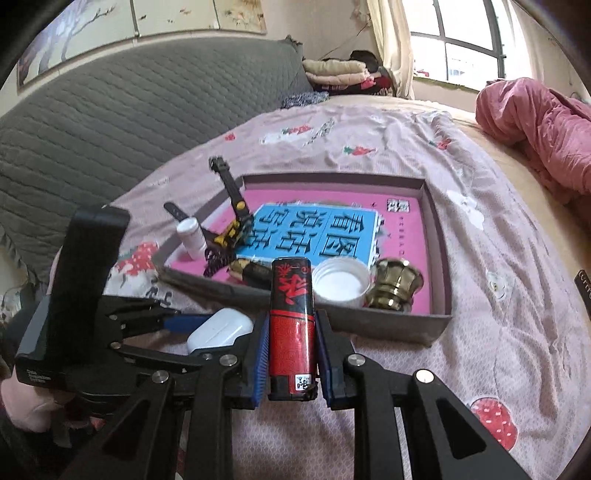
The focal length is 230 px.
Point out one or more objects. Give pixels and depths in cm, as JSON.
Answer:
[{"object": "brass knob", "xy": [393, 284], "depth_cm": 14.5}]

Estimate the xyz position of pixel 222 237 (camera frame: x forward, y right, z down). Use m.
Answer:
(0.261, -0.085, -0.025)

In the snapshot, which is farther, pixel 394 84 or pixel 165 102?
pixel 394 84

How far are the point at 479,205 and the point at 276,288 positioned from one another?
0.352 meters

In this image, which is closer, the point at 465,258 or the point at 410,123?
the point at 465,258

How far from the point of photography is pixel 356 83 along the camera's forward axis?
1.329m

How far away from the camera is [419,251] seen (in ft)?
0.681

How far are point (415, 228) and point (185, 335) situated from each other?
27.4cm

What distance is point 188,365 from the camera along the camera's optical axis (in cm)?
9.6

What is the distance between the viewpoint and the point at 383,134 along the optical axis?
491 millimetres

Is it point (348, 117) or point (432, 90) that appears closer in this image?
point (348, 117)

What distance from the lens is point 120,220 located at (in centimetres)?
6.9

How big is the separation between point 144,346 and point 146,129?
0.748 m

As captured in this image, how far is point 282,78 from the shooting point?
114.5 centimetres

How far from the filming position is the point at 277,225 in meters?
0.285

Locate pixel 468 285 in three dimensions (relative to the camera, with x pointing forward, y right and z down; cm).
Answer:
(16.5, 16.5, 2.6)

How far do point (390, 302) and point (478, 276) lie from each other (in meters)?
0.131

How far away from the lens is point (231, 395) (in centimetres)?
6.3
